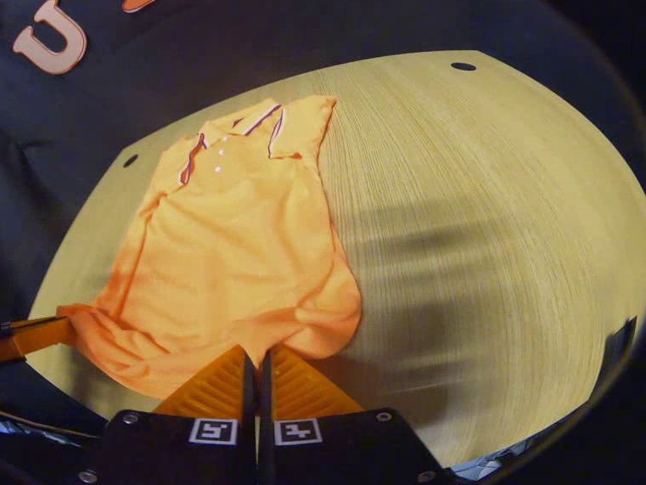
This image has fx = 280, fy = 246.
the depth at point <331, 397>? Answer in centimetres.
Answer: Approximately 9 centimetres.
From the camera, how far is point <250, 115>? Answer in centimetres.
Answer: Approximately 43 centimetres.
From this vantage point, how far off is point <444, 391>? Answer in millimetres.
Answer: Approximately 138 millimetres.
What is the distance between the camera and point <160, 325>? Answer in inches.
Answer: Approximately 8 inches.
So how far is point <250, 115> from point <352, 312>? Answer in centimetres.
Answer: Approximately 43 centimetres.
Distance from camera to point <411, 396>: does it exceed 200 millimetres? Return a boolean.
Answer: False
